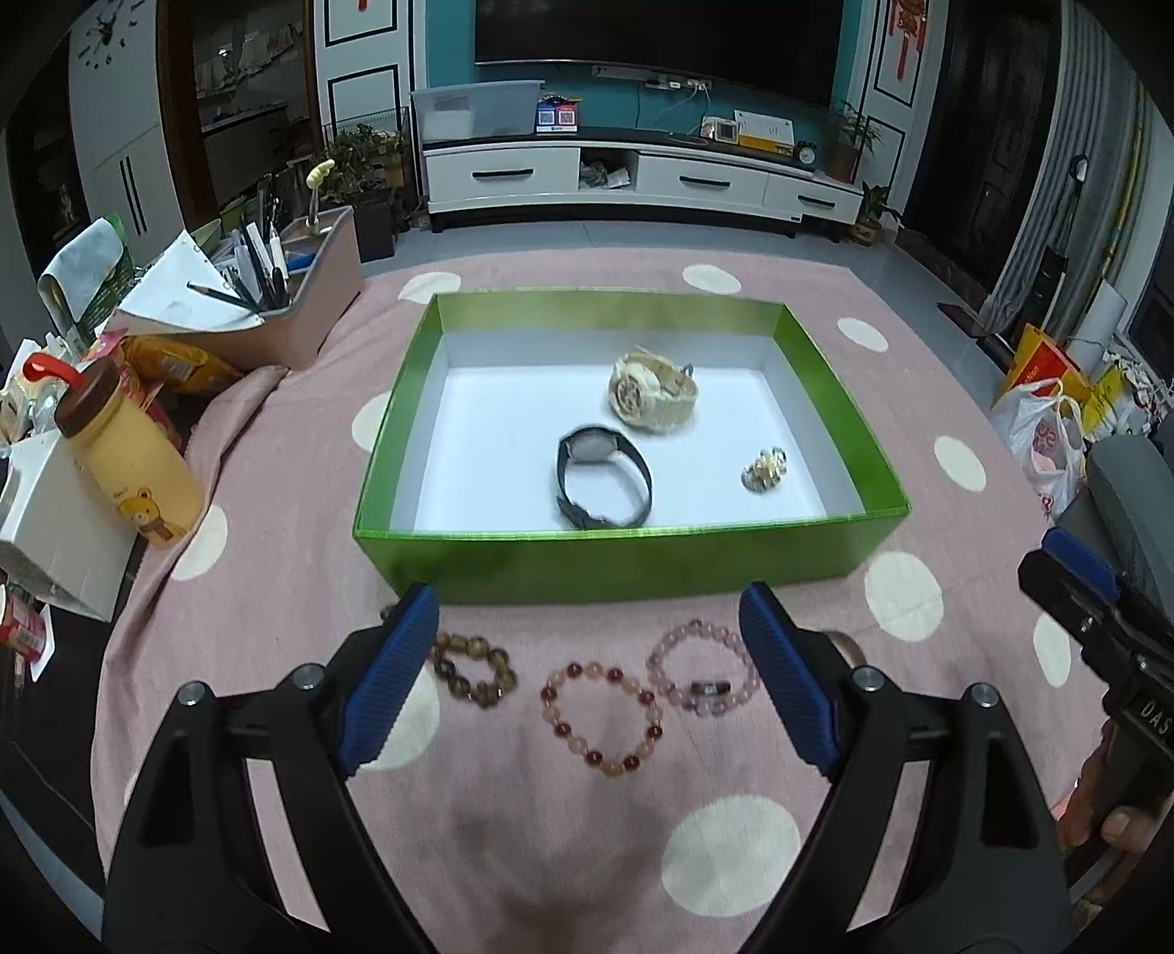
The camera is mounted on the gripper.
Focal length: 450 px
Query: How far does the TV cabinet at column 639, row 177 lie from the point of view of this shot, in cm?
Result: 155.0
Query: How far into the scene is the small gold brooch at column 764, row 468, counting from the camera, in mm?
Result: 280
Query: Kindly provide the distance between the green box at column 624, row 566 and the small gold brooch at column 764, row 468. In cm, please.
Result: 13.4
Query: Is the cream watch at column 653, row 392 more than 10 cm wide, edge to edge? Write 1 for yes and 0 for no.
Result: 0
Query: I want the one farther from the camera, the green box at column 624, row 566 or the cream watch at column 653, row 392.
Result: cream watch
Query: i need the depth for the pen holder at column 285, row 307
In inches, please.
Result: 12.9
